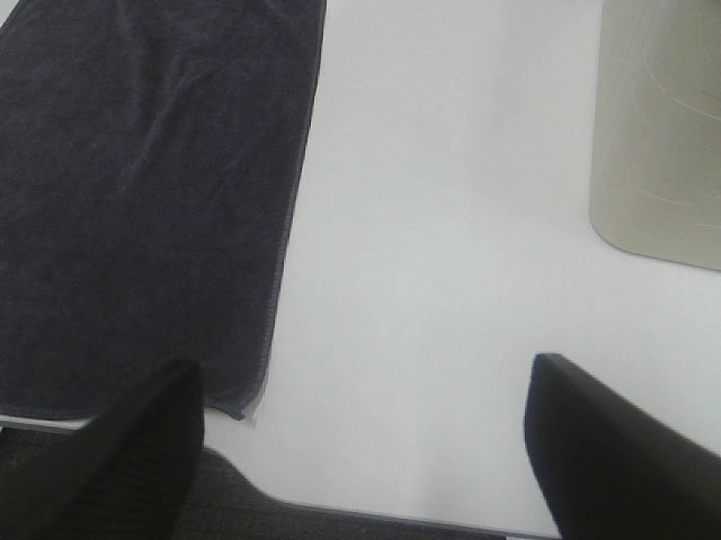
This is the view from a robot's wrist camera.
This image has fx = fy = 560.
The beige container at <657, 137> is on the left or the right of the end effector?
right
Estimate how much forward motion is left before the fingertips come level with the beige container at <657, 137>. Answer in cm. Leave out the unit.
18
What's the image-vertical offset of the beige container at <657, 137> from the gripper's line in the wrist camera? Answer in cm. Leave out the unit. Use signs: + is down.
-2
